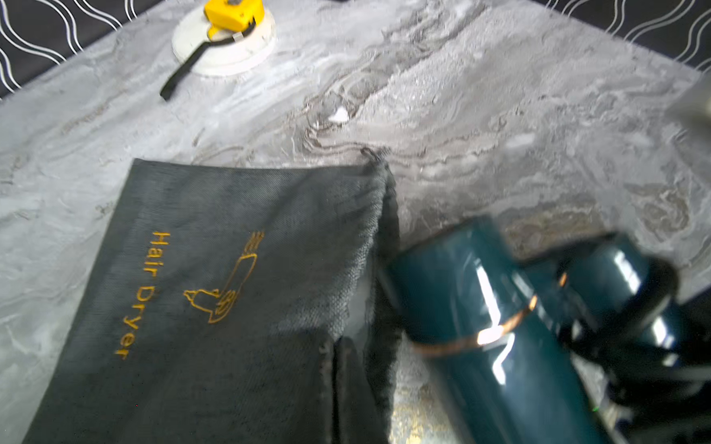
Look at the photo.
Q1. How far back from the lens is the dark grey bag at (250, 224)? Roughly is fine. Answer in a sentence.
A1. The photo places the dark grey bag at (250, 224) at a depth of 23 centimetres.

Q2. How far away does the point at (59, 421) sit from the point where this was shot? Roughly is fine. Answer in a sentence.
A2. The camera sees the point at (59, 421) at a depth of 17 centimetres.

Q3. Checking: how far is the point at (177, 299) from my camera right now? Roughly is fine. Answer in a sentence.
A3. In this image, the depth of the point at (177, 299) is roughly 20 centimetres.

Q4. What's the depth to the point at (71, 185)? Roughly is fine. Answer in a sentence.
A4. Relative to the camera, the point at (71, 185) sits at a depth of 23 centimetres.

